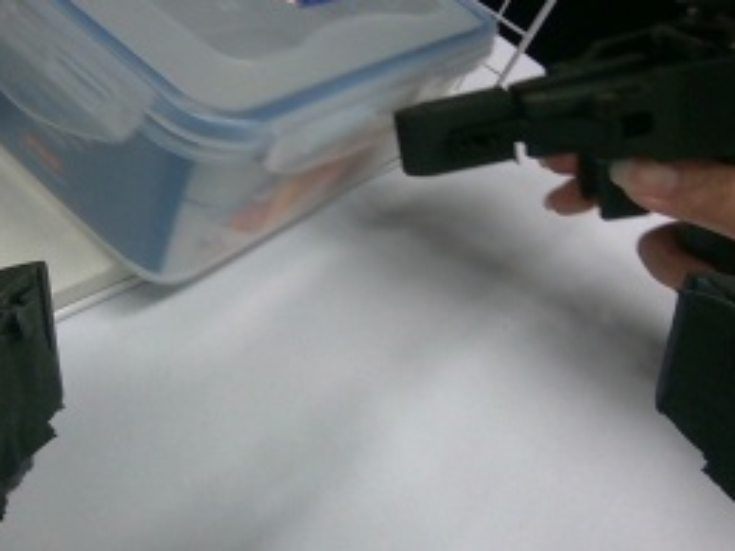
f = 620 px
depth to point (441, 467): 8 in
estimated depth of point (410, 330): 10 in
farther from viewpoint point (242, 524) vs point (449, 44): point (449, 44)
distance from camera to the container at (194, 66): 6 in
